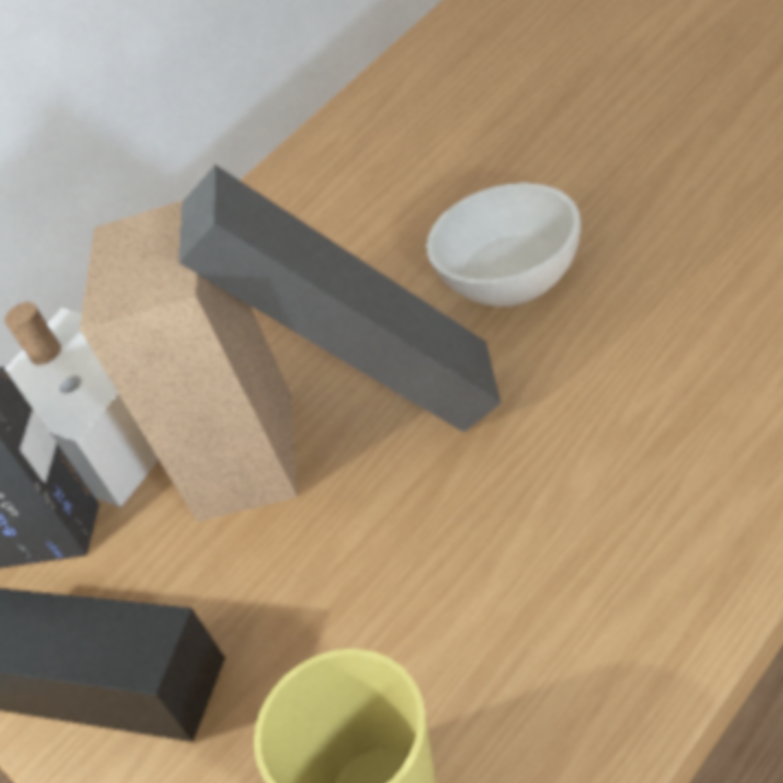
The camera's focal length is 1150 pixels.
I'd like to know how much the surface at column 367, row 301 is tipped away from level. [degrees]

57

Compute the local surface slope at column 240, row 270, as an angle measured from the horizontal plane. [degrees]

90

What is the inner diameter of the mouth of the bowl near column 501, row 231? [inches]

4

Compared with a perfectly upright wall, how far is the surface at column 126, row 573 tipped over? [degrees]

90

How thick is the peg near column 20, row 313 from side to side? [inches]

1

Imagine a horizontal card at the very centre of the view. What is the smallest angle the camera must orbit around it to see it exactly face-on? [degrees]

46

